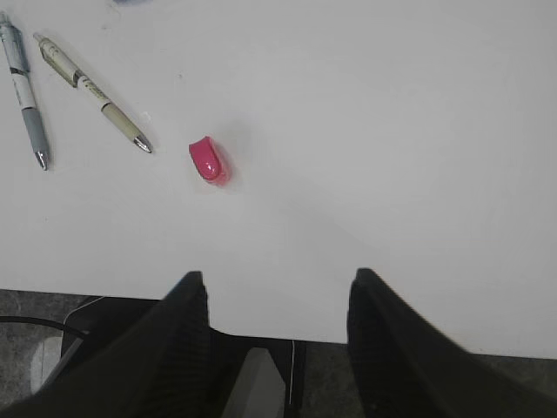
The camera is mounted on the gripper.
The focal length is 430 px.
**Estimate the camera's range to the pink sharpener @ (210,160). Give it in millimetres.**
Depth: 331 millimeters.

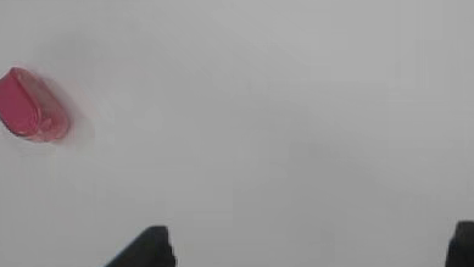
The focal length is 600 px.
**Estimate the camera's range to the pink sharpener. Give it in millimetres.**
Depth: 292 millimeters.

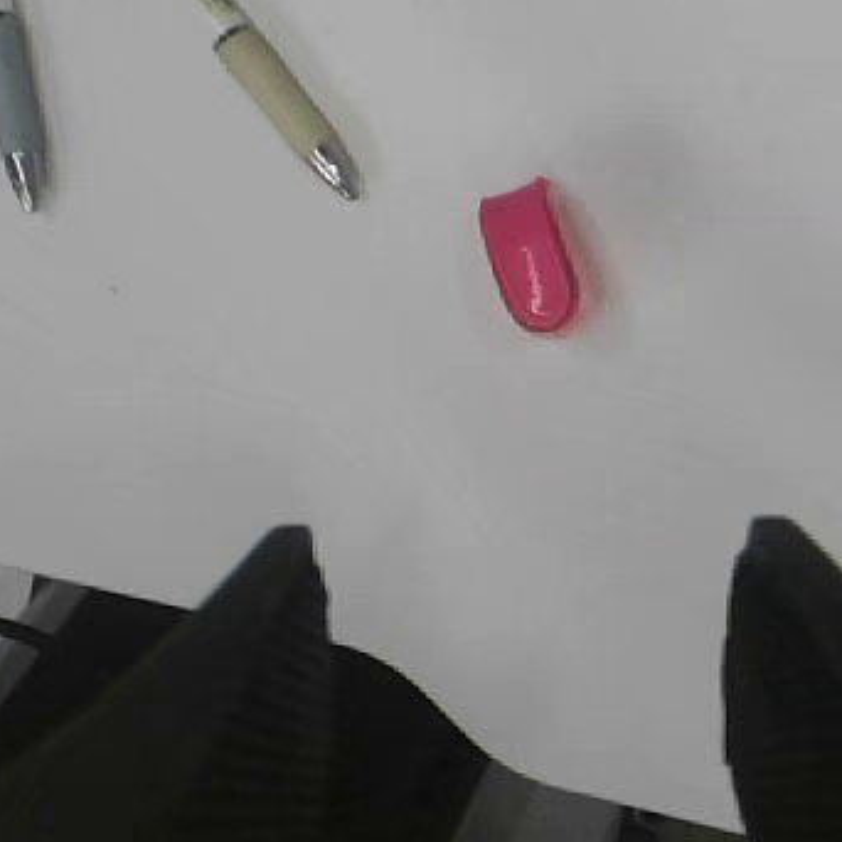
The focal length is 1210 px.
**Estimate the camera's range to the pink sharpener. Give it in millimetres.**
Depth: 286 millimeters.

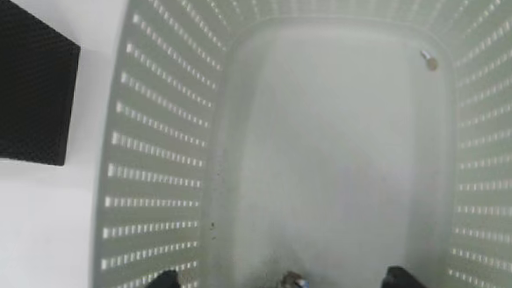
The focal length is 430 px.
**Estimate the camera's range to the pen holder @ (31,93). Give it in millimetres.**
Depth: 213 millimeters.

